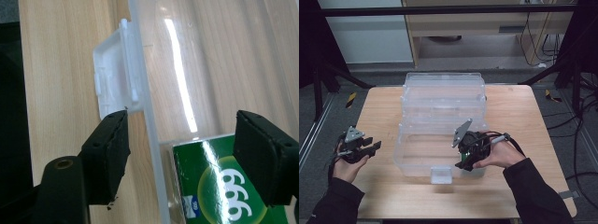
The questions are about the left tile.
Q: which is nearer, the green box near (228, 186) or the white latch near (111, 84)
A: The green box
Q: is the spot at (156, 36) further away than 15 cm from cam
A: Yes
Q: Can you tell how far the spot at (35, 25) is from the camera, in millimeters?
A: 253 mm
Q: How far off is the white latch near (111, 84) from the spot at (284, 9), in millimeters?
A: 258 mm
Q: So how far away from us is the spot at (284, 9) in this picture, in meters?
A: 0.260 m
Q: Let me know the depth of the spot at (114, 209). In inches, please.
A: 8.5 in
